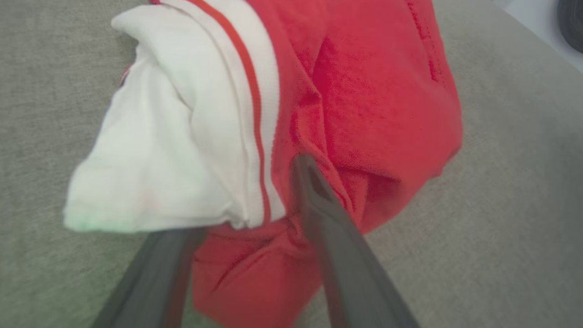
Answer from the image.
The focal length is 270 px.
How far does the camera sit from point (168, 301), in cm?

around 6.1 centimetres

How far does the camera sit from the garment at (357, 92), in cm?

around 10.8 centimetres

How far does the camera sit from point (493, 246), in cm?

around 15.6 centimetres

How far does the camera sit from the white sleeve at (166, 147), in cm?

around 7.7 centimetres

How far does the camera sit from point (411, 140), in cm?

around 10.8 centimetres

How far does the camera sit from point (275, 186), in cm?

around 9.5 centimetres

